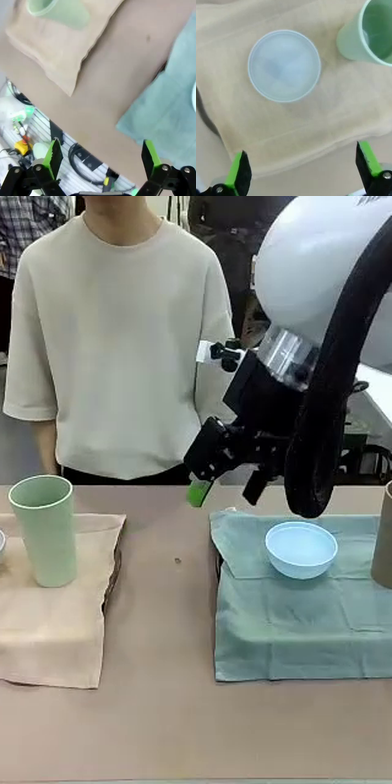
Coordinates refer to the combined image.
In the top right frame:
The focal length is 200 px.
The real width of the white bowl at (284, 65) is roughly 12.2 centimeters.
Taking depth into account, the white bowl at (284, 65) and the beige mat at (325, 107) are 11.6 centimeters apart.
